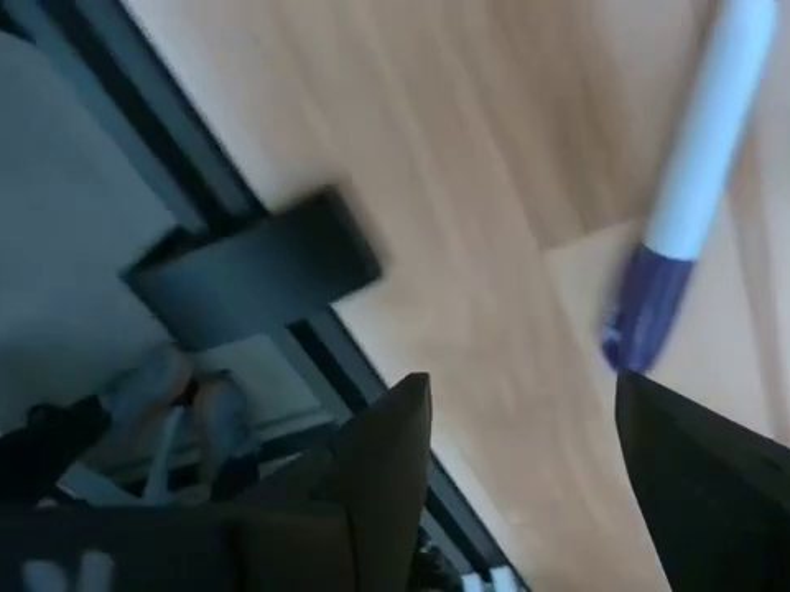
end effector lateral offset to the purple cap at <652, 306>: Right by 1.2 inches.
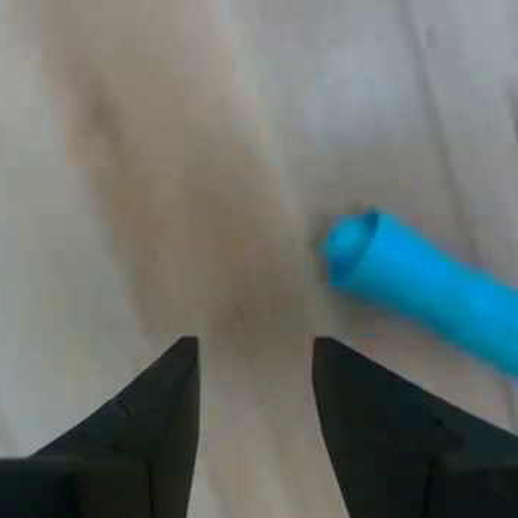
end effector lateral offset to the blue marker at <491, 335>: Right by 1.8 inches.
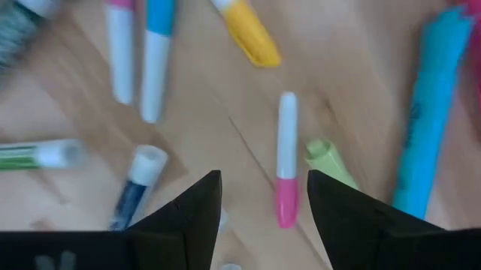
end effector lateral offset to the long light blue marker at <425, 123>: Right by 3.4 inches.
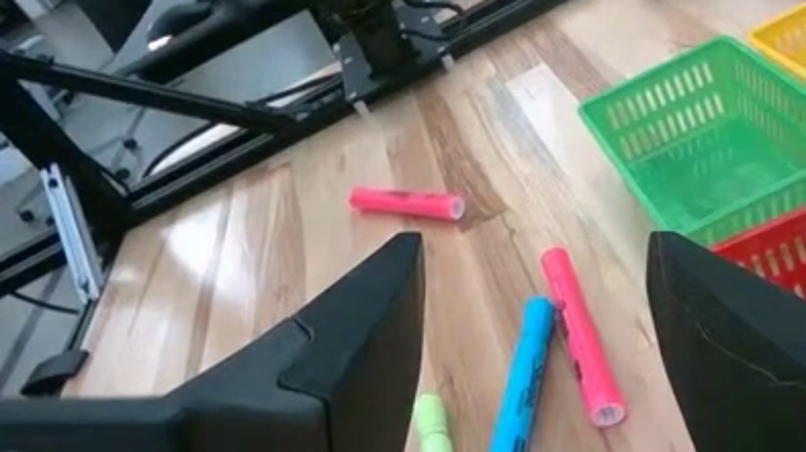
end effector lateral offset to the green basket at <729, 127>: Right by 6.4 inches.
